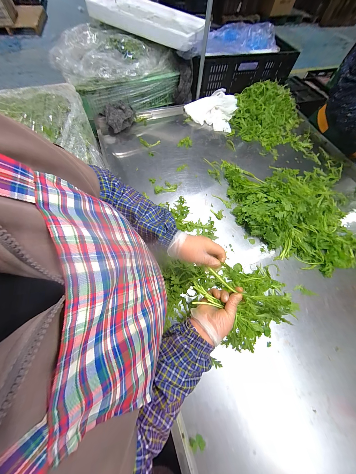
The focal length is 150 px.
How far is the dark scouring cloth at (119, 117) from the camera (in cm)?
74.5
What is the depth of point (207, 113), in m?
0.799
